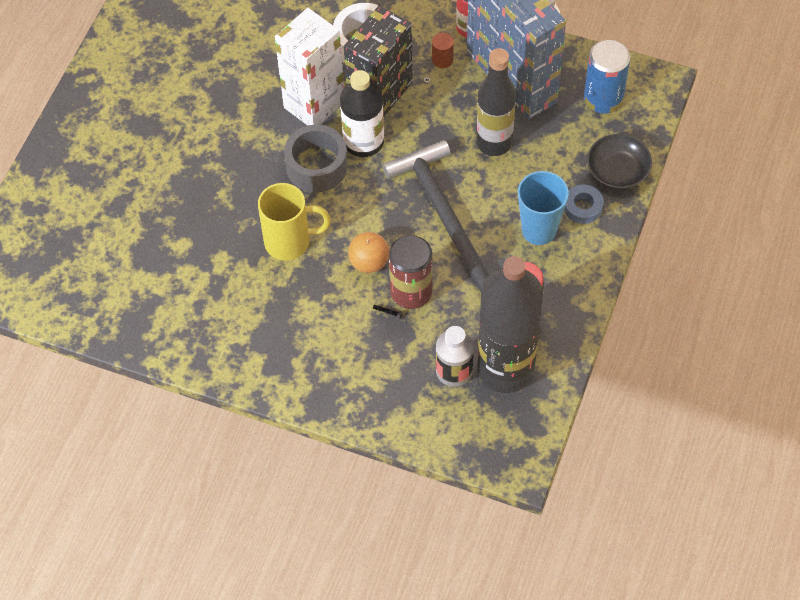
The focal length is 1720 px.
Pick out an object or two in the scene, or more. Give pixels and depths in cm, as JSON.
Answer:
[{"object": "box", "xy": [525, 45], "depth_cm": 272.0}]

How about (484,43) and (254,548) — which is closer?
(484,43)

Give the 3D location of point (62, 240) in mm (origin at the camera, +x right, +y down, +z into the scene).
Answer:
(-543, -96, 2769)

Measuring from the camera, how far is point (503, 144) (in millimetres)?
2809

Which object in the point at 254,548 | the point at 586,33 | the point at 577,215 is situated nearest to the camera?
the point at 577,215

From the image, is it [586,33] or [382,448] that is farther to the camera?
[586,33]

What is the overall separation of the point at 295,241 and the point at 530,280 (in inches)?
18.06

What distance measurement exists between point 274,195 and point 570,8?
157.3cm

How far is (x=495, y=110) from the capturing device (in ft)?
8.93

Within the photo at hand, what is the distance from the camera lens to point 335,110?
288.1 centimetres

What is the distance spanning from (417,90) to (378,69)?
16.7 centimetres

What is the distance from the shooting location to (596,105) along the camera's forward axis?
2853 mm

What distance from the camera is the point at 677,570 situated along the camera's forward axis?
3.38 m

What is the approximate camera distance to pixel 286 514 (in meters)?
3.45

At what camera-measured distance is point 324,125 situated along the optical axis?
2.81 meters

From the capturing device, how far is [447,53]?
9.478 feet

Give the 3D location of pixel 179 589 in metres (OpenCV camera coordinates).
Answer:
(-0.432, 0.568, 3.376)

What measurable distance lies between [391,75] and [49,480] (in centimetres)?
122.1
